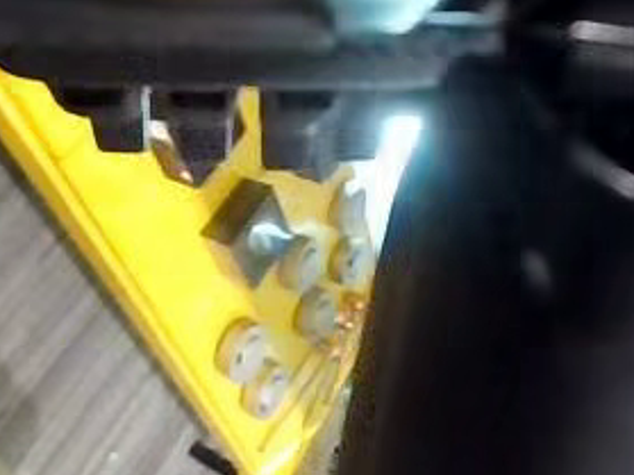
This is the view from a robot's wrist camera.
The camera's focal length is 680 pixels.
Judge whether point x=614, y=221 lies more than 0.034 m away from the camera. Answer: yes
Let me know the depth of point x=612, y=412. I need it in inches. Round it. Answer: Approximately 2 in.
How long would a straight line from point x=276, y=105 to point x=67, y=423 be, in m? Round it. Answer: Somewhere around 1.25 m.
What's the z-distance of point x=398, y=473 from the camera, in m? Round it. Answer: Depth: 0.06 m.
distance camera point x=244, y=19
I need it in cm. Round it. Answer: About 6 cm from the camera.
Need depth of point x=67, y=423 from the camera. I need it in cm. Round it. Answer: Close to 121 cm.
